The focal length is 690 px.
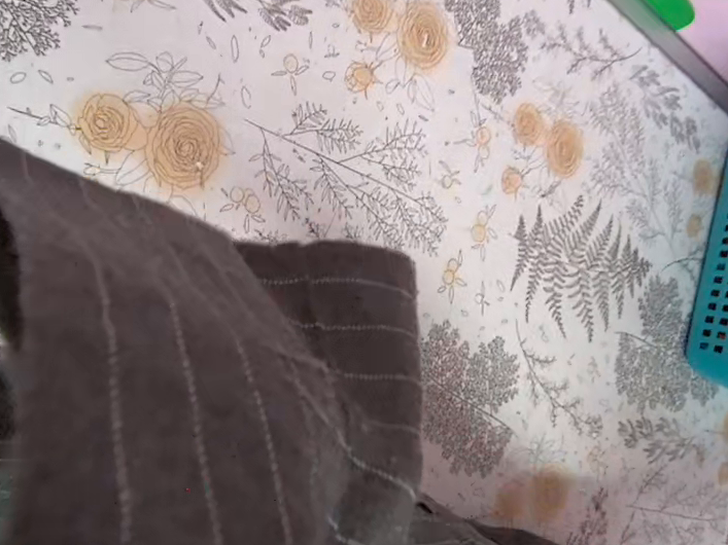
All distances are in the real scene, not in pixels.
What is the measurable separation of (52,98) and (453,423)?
312 millimetres

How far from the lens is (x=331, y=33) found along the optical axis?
0.385 meters

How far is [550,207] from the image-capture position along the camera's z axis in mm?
505

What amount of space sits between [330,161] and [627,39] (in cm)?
28.6

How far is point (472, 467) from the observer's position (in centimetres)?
48.9

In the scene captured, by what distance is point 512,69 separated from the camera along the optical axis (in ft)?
1.541

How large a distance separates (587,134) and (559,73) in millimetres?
51

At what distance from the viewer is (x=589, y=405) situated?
553 mm

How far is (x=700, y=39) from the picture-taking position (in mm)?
570

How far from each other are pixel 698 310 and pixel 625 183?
5.06 inches

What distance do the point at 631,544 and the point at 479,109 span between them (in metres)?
0.361

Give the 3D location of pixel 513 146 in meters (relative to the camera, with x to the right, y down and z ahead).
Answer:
(0.100, -0.083, 0.479)

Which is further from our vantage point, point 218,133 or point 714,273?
point 714,273

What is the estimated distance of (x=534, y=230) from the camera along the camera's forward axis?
1.636 ft

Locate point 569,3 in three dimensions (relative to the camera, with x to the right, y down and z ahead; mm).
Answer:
(147, -184, 496)

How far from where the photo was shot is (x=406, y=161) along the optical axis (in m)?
0.427

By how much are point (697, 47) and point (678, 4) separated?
6.0 centimetres

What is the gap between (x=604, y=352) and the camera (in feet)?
1.825

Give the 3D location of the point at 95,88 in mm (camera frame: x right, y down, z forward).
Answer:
(-130, -83, 315)
